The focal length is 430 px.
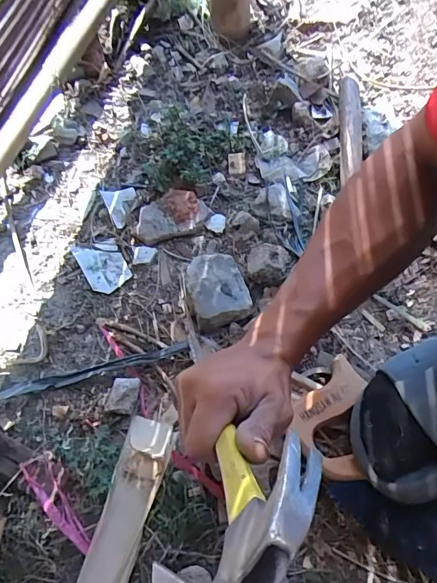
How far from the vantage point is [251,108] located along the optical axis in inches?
28.27

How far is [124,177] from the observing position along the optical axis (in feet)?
2.133

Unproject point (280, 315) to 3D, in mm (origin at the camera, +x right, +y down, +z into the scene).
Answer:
(53, 20, 365)

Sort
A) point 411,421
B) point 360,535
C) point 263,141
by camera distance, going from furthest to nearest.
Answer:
point 263,141 → point 360,535 → point 411,421

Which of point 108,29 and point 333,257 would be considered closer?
point 333,257

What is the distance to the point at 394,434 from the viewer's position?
411 mm

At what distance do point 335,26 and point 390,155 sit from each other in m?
0.563

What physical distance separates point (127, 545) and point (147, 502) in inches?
1.68

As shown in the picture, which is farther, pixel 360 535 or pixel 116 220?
pixel 116 220

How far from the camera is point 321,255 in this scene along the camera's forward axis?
1.233ft

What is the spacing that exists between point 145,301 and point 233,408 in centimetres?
29.2

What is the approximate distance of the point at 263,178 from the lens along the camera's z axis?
0.648 m

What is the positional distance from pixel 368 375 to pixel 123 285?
33.5 centimetres

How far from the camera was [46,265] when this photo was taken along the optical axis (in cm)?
58.4

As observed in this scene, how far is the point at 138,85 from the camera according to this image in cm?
74.0

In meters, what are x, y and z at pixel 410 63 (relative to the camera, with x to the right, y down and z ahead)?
(0.343, -0.409, 0.765)

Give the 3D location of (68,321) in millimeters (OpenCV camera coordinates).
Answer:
(-192, 38, 547)

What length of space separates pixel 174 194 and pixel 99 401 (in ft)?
0.986

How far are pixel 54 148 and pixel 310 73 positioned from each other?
1.443ft

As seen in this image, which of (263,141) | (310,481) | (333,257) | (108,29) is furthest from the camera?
(108,29)

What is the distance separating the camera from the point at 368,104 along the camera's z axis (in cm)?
72.1

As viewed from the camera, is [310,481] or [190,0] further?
[190,0]

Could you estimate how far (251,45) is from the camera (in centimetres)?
76.8
